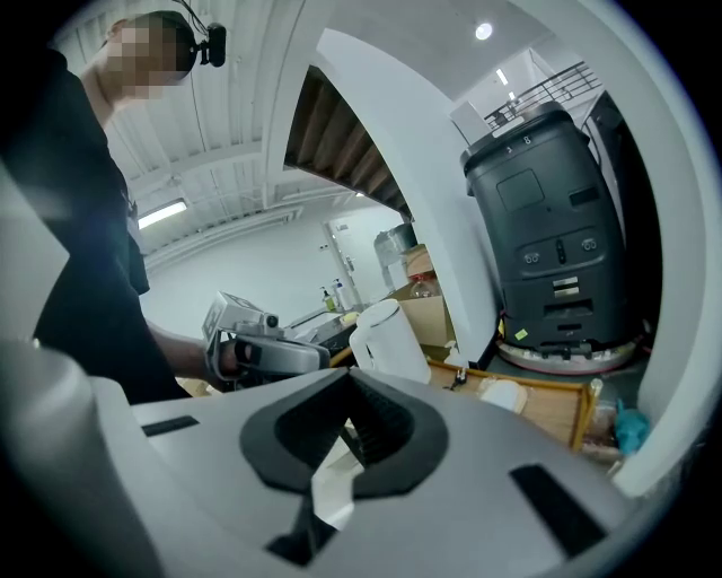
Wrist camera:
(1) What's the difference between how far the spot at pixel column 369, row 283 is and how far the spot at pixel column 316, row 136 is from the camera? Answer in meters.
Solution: Approx. 1.87 m.
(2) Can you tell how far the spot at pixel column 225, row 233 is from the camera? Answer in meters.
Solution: Approx. 2.08 m.
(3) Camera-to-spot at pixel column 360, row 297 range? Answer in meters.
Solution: Approx. 3.20 m.
